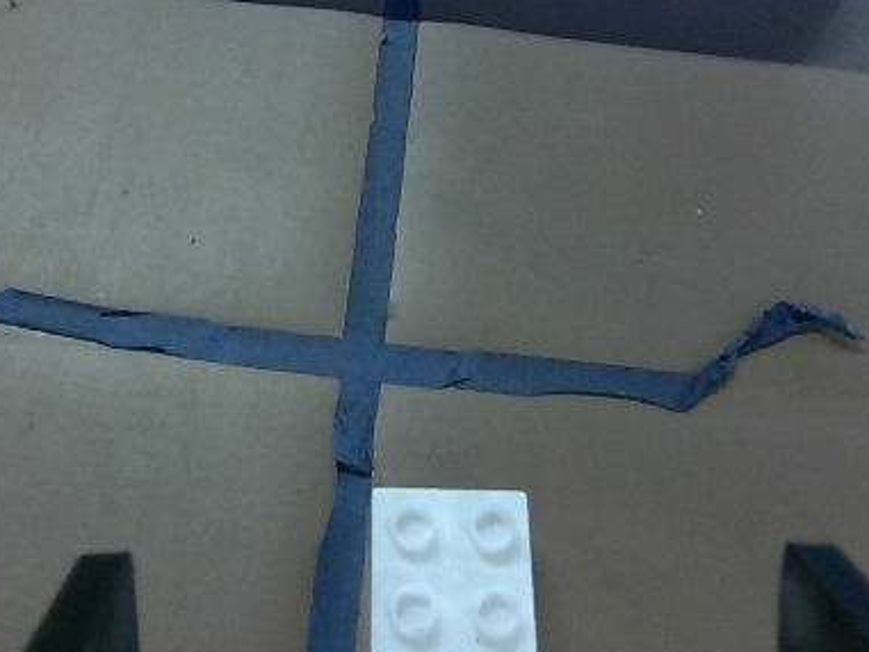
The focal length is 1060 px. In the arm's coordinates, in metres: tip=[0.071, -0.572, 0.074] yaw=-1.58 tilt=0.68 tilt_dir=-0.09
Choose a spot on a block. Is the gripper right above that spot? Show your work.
Block: at (455, 582)
Going straight down, the gripper lands at: (423, 636)
Offset right in the image ~ 0.006 m
Offset up in the image ~ 0.010 m
Image right, in the arm's axes = (cos(yaw), sin(yaw)) = (cos(-1.58), sin(-1.58)) = (-0.009, -1.000)
Image up, in the arm's axes = (-sin(yaw), cos(yaw)) = (1.000, -0.009)
Move = offset right * image right + offset up * image up = 0.006 * (-0.009, -1.000) + 0.010 * (1.000, -0.009) = (0.010, -0.006) m
Target = tip + move = (0.071, -0.572) + (0.010, -0.006) = (0.081, -0.578) m
Distance to move = sqrt(0.010**2 + (-0.006)**2) = 0.012 m
Lined up (within 0.02 m)? 0.012 < 0.02, so yes
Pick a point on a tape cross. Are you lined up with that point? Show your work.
Tape cross: at (366, 365)
Going straight down, the gripper lands at: (423, 636)
Offset right in the image ~ -0.010 m
Offset up in the image ~ 0.064 m
Image right, in the arm's axes = (cos(yaw), sin(yaw)) = (cos(-1.58), sin(-1.58)) = (-0.009, -1.000)
Image up, in the arm's axes = (-sin(yaw), cos(yaw)) = (1.000, -0.009)
Move = offset right * image right + offset up * image up = -0.010 * (-0.009, -1.000) + 0.064 * (1.000, -0.009) = (0.064, 0.009) m
Target = tip + move = (0.071, -0.572) + (0.064, 0.009) = (0.135, -0.563) m
Distance to move = sqrt(0.064**2 + 0.009**2) = 0.065 m
Lined up (within 0.02 m)? 0.065 >= 0.02, so no
